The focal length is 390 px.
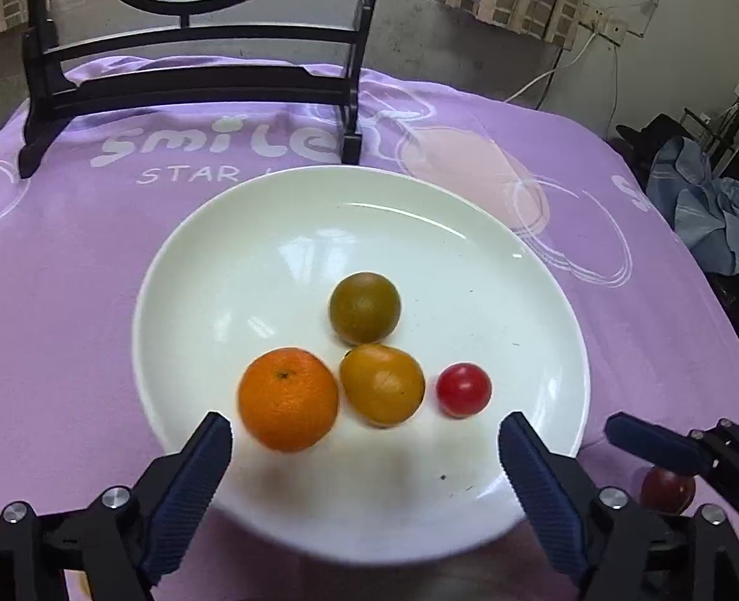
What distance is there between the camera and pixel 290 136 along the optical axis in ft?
1.139

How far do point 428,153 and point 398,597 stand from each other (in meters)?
0.366

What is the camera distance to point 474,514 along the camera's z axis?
156mm

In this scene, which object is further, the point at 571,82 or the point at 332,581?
the point at 571,82

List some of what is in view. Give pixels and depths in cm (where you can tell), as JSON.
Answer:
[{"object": "red cherry tomato", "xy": [464, 389], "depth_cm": 18.5}, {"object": "purple tablecloth", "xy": [20, 292]}, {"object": "yellow tomato", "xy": [381, 384], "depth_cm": 17.1}, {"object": "green-brown tomato", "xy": [364, 306], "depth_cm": 19.6}, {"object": "black-framed round painting stand", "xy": [192, 82], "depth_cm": 32.2}, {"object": "white plate", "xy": [434, 254], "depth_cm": 27.6}]

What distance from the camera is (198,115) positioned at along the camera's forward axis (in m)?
0.349

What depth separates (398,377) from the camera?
0.566 ft

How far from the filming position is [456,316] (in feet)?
0.811

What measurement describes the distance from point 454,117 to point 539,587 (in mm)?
463

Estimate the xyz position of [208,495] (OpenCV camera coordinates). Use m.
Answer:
(-0.043, 0.052, 0.089)

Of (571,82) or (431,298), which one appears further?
(571,82)

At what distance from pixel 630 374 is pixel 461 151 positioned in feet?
0.883

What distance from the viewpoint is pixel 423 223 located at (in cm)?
28.4

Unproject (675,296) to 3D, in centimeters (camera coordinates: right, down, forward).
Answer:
(32.7, -0.8, 32.4)

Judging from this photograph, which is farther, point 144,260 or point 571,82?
point 571,82

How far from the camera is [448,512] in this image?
0.531ft

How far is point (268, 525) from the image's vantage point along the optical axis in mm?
127

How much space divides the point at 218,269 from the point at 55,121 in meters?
0.327
